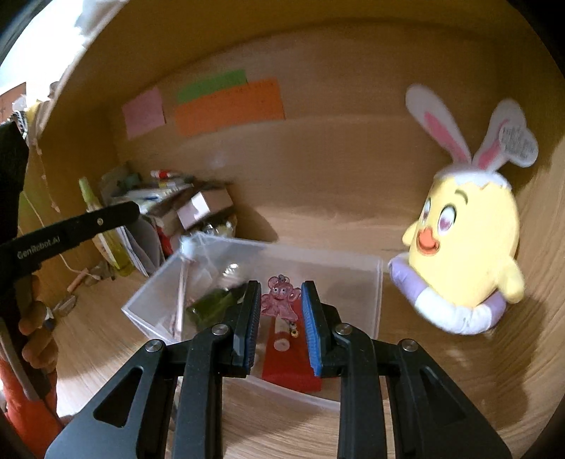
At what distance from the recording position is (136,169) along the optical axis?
1.440ft

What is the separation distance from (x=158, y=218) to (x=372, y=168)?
34.8 cm

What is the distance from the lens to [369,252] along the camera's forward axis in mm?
347

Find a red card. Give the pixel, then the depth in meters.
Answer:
(290, 367), 0.177 meters

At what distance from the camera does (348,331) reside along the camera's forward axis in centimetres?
7.2

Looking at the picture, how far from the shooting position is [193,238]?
0.302 meters

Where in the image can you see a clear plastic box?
(353, 272)

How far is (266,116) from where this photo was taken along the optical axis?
28.4 centimetres

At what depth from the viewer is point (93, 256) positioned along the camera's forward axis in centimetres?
40.3

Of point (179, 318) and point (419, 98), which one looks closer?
point (419, 98)

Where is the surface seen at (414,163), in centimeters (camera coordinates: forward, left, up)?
(24.3, -18.4, 9.6)

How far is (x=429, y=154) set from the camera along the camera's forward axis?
226 millimetres

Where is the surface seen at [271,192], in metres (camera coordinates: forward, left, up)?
(0.355, 0.012, 0.068)

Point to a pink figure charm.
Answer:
[281,298]

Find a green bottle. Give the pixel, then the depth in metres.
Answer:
(215, 304), 0.238 metres

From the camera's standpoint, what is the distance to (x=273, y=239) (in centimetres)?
40.5

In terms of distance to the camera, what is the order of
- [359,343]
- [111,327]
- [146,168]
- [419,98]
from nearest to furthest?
[359,343]
[419,98]
[111,327]
[146,168]

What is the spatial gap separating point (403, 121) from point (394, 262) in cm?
17.9

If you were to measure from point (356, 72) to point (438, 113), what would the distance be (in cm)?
11.3

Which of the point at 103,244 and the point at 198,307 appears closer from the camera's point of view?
the point at 198,307

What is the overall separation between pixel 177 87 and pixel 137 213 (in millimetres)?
286
